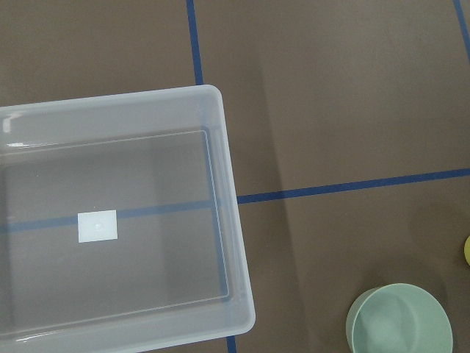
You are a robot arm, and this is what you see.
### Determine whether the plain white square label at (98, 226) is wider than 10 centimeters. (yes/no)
no

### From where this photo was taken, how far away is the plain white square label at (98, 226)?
It's 41.0 centimeters away.

